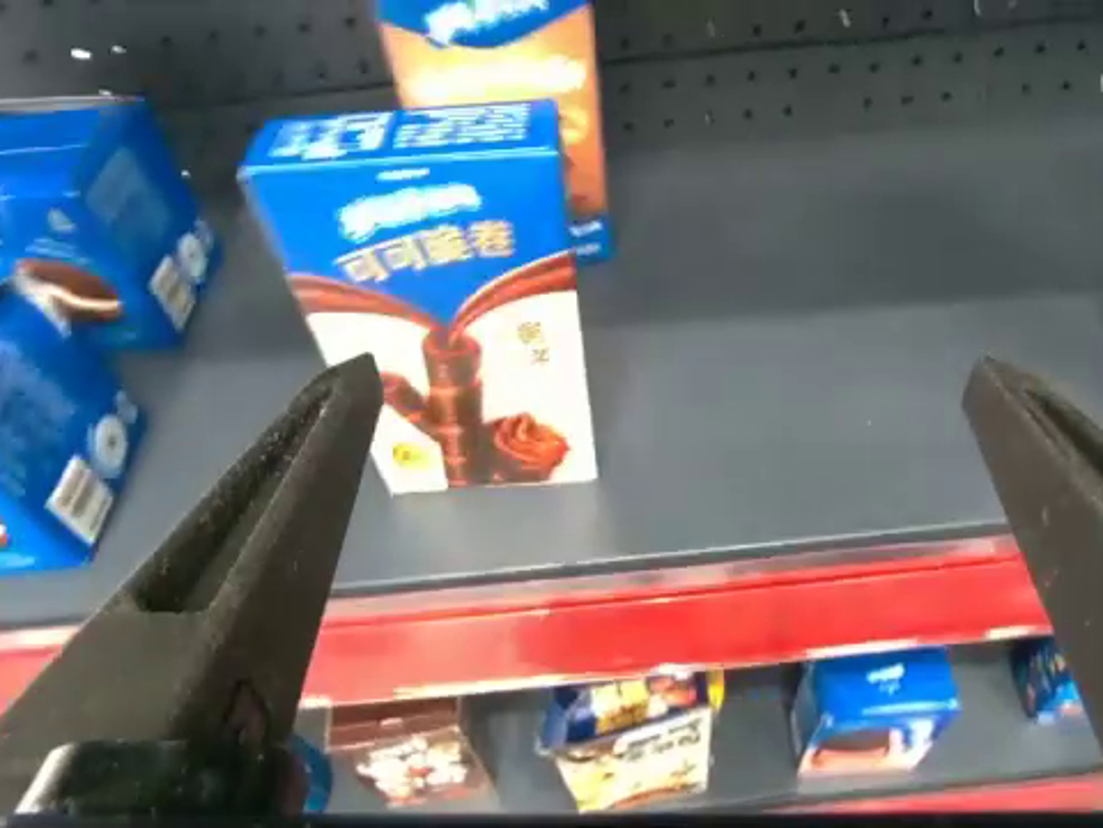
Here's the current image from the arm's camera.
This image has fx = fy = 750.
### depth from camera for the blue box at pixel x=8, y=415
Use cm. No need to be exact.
24 cm

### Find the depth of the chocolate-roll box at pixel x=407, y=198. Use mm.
193 mm

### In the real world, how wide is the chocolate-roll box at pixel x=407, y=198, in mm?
80 mm

